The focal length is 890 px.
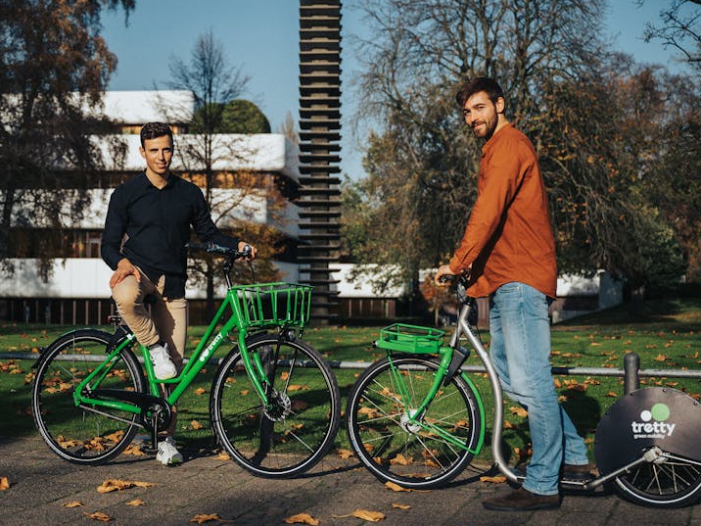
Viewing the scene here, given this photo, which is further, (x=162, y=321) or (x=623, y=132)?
(x=623, y=132)

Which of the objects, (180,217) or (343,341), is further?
(343,341)

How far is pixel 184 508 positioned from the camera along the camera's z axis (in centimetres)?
485

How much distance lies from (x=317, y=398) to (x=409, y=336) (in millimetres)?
1163

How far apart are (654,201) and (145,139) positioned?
35635 mm

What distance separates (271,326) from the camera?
570 cm

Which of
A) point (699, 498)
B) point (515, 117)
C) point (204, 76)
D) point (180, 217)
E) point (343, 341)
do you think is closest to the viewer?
point (699, 498)

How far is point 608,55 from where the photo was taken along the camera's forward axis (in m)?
26.1

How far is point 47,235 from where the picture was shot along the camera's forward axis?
31.2m

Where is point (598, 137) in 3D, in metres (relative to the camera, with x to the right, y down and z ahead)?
(7.11, -3.59, 25.77)

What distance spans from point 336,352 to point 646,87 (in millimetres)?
43110

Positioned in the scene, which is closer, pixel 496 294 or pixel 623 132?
pixel 496 294

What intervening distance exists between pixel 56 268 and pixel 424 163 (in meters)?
27.0

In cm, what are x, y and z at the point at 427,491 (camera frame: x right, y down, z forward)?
(45, 134, 528)

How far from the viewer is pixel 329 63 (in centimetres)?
1514

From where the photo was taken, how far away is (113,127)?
30720 mm

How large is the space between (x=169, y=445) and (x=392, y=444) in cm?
152

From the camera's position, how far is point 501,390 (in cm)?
510

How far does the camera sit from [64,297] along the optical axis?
155 ft

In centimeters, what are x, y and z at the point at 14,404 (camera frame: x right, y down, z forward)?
(-340, 142, 896)

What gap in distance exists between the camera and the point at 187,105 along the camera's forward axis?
45.3 metres

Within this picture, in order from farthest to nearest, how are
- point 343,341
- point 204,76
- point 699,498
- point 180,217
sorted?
point 204,76, point 343,341, point 180,217, point 699,498

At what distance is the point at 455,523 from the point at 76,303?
4576cm
